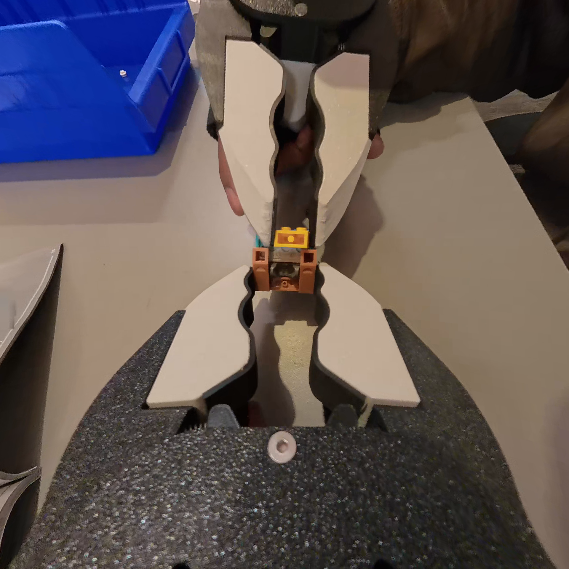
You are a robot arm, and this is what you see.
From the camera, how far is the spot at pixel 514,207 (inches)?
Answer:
Roughly 7.2 in.
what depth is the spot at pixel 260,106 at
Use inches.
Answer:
Roughly 4.3 in.
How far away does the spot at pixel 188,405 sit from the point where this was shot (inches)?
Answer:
Roughly 2.4 in.
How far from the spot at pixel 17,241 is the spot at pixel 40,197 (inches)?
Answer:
Roughly 2.1 in.
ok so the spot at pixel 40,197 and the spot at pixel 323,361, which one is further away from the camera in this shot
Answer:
The spot at pixel 40,197.
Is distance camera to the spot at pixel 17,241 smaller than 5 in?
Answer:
Nope.
